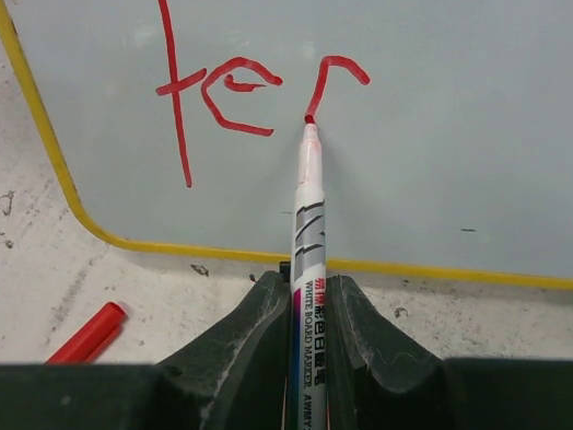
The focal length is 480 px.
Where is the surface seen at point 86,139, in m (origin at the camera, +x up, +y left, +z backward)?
(0.029, 0.076, -0.188)

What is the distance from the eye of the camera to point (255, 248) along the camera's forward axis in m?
0.21

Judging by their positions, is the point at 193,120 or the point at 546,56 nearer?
the point at 546,56

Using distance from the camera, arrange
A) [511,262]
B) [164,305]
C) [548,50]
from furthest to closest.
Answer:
[164,305]
[511,262]
[548,50]

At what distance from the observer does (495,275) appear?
0.650 feet

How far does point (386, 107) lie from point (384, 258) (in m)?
0.07

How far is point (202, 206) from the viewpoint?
0.20 metres

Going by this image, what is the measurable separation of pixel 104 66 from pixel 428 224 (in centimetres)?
13.3

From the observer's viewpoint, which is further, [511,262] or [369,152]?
[511,262]

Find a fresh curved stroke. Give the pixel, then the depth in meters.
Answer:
(323, 76), 0.158 meters

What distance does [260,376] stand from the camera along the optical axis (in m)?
0.07

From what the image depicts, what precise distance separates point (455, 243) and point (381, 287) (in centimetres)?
5.0

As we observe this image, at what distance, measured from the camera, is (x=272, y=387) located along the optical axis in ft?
0.27

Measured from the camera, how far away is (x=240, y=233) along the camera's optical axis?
20.6cm

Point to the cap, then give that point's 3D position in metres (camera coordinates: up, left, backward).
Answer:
[84,333], at (-0.057, 0.097, -0.233)

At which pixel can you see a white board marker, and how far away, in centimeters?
[307, 247], 13.7 centimeters

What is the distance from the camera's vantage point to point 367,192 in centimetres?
18.3

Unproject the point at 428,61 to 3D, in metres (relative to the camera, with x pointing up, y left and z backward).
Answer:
(0.049, -0.045, -0.150)

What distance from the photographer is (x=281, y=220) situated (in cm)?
19.8

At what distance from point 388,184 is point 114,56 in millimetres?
107
